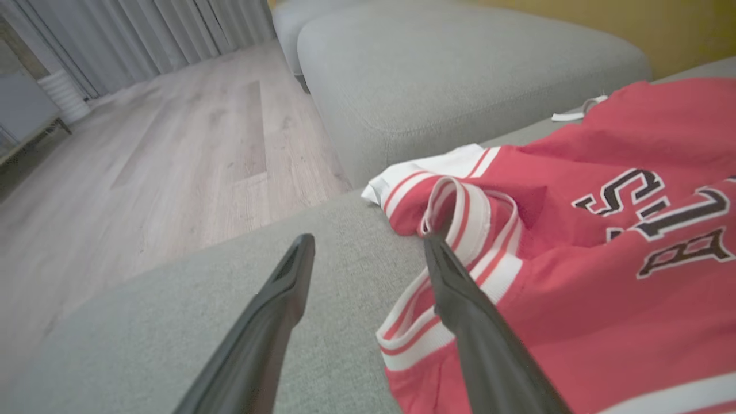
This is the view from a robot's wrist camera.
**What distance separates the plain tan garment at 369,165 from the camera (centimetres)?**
I can't spot any plain tan garment.

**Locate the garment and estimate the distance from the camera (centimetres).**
575,276, 13.0 cm

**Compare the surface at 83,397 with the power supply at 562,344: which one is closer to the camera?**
I can't see the power supply here.

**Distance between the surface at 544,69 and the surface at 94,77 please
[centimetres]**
They're about 375.4 cm apart.

